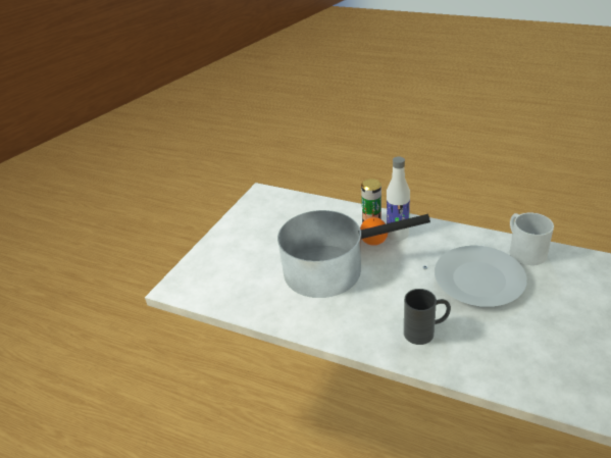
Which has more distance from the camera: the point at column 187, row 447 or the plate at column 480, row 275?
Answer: point at column 187, row 447
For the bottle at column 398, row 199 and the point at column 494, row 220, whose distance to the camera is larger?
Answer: point at column 494, row 220
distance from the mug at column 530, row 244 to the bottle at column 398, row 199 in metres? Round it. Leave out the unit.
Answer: 0.3
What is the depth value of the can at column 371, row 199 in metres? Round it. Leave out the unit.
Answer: 1.5
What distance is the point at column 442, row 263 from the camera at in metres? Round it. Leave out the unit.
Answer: 1.4
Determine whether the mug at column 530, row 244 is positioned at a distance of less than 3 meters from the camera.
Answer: Yes.
